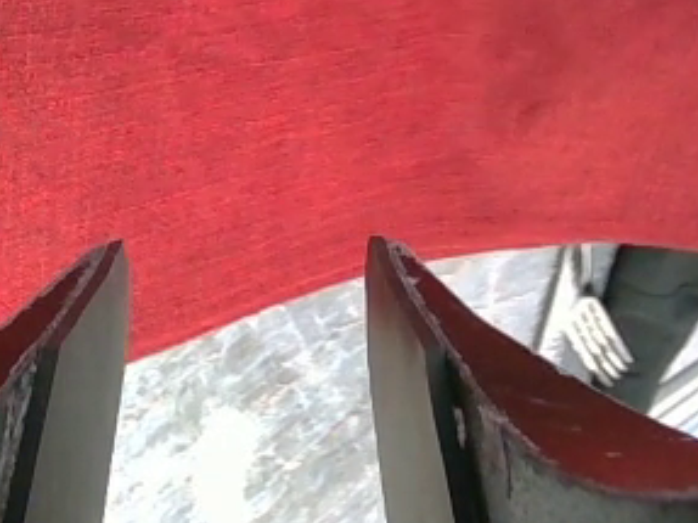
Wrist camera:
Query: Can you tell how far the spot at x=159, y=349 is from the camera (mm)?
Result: 288 millimetres
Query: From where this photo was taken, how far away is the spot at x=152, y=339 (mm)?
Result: 284 millimetres
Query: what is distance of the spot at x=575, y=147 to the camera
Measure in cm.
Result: 36.4 centimetres
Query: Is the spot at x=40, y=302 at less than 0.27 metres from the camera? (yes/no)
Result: yes
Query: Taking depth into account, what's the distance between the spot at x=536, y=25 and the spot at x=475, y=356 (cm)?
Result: 26.0 centimetres
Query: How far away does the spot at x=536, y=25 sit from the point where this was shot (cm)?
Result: 33.8 centimetres
